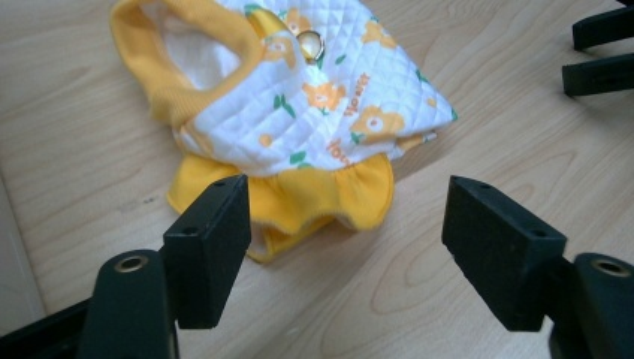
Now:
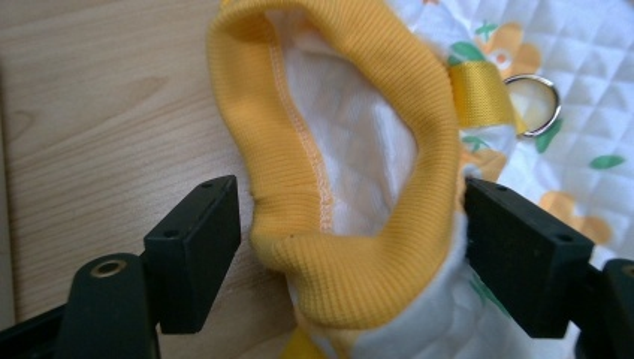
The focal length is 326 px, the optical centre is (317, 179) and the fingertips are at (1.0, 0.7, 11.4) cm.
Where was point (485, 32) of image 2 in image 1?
[282, 15]
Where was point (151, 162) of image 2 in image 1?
[86, 109]
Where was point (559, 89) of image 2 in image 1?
[321, 34]
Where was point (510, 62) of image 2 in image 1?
[298, 27]
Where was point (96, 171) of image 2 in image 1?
[47, 119]
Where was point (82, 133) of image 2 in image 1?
[34, 102]
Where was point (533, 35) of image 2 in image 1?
[302, 11]
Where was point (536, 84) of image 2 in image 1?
[311, 34]
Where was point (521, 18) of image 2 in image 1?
[295, 4]
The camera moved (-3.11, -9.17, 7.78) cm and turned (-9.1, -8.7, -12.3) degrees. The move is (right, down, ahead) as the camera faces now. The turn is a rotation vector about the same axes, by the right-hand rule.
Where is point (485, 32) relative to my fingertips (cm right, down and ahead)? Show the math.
Match in image 1: (282, 15)
Lens distortion: small
Without the rotation = (282, 15) rotated by (9.1, 8.7, 12.3) degrees = (376, -55)
Shift in x = 376 - 485 = -109 px
Pixels from centre = 376 - 317 = 59 px
Depth = (focal length * move right - pixels from centre * move ahead) / shift = (326 * (-3.11) - 59 * 7.78) / (-109) = (-1013.86 - 459.02) / (-109) = -1472.88 / (-109) = 13.5 cm
Right of the camera = (x - centre x) * depth / focal length = (485 - 317) * 13.5 / 326 = 7.0 cm
Down from the camera = (y - centre y) * depth / focal length = (32 - 179) * 13.5 / 326 = -6.1 cm
From the fingertips = (right, down, depth) - fingertips = (7.0, -6.1, 13.5) - (1.0, 0.7, 11.4) = (6.0, -6.8, 2.1) cm
Between the fingers? no
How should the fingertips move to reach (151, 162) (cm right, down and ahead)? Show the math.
Match in image 1: (86, 109)
Lens distortion: small
Without the rotation = (86, 109) rotated by (9.1, 8.7, 12.3) degrees = (167, 19)
Shift in y = 19 - 162 = -143 px
Pixels from centre = 19 - 179 = -160 px
Depth = (focal length * move down - pixels from centre * move ahead) / shift = (326 * (-9.17) - (-160) * 7.78) / (-143) = (-2989.42 - (-1244.8)) / (-143) = -1744.62 / (-143) = 12.2 cm
Right of the camera = (x - centre x) * depth / focal length = (151 - 317) * 12.2 / 326 = -6.2 cm
Down from the camera = (y - centre y) * depth / focal length = (162 - 179) * 12.2 / 326 = -0.6 cm
From the fingertips = (right, down, depth) - fingertips = (-6.2, -0.6, 12.2) - (1.0, 0.7, 11.4) = (-7.2, -1.3, 0.8) cm
Between the fingers? no
